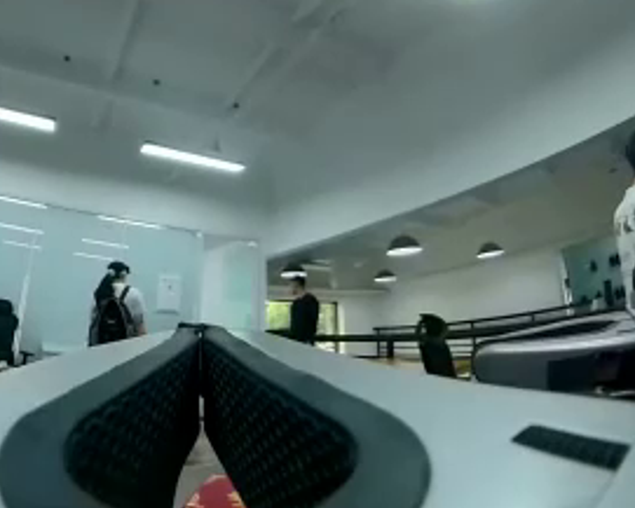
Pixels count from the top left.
Prompt: I want to know how far point [329, 218] is from the camera. (Unit: metres) Reply in plain English.
Response: The distance from the camera to point [329, 218] is 4.50 m.

Prompt: I want to know how far point [216, 251] is from the camera. (Unit: metres) Reply in plain English.
Response: The distance from the camera to point [216, 251] is 4.90 m.

Prompt: I want to know how far point [411, 90] is from the camera. (Unit: metres) Reply in plain English.
Response: The distance from the camera to point [411, 90] is 3.61 m.

Prompt: I want to know how far point [467, 186] is from the camera. (Unit: metres) Reply in plain English.
Response: The distance from the camera to point [467, 186] is 3.25 m.

